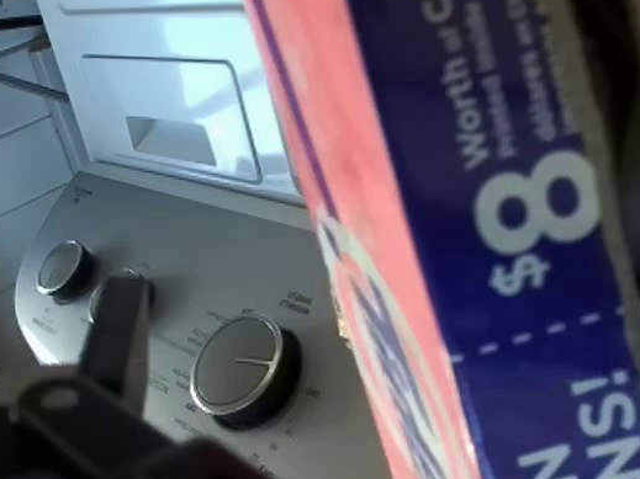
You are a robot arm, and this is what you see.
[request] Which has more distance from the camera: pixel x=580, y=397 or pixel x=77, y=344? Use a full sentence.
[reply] Measured from the camera, the farther of pixel x=77, y=344 and pixel x=580, y=397 is pixel x=77, y=344.
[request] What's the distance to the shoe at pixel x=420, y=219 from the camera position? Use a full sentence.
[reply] I don't see the shoe anywhere in the frame.
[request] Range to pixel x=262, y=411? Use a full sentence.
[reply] Pixel x=262, y=411 is at a depth of 516 millimetres.
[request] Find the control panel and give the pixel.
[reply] x=209, y=308
